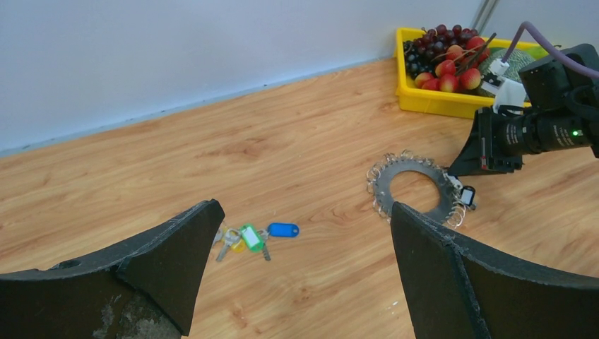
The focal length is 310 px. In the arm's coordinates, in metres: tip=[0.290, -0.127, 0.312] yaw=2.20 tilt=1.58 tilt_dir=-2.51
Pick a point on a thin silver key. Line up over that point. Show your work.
Thin silver key: at (232, 236)
Where the gripper would land: (297, 337)
Gap right in the picture ≈ -0.101 m
Gap up in the picture ≈ 0.133 m
Picture right, in the arm's axes = (cos(yaw), sin(yaw)) = (cos(2.20), sin(2.20)) = (-0.589, 0.808)
Picture up, in the arm's axes = (-sin(yaw), cos(yaw)) = (-0.808, -0.589)
Move = gap right × picture right + gap up × picture up = -0.101 × (-0.589, 0.808) + 0.133 × (-0.808, -0.589) = (-0.048, -0.160) m
New position = tip + move = (0.290, -0.127) + (-0.048, -0.160) = (0.242, -0.287) m
Length of the move = √((-0.048)² + (-0.160)²) = 0.167 m
Lined up to begin with (within 0.02 m)? 0.167 ≥ 0.02, so no
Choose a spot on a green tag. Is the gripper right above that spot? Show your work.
Green tag: at (250, 236)
Where the gripper would land: (297, 337)
Gap right in the picture ≈ -0.074 m
Gap up in the picture ≈ 0.134 m
Picture right, in the arm's axes = (cos(yaw), sin(yaw)) = (cos(2.20), sin(2.20)) = (-0.589, 0.808)
Picture up, in the arm's axes = (-sin(yaw), cos(yaw)) = (-0.808, -0.589)
Move = gap right × picture right + gap up × picture up = -0.074 × (-0.589, 0.808) + 0.134 × (-0.808, -0.589) = (-0.065, -0.139) m
New position = tip + move = (0.290, -0.127) + (-0.065, -0.139) = (0.225, -0.266) m
Length of the move = √((-0.065)² + (-0.139)²) = 0.153 m
Lined up (within 0.02 m)? 0.153 ≥ 0.02, so no
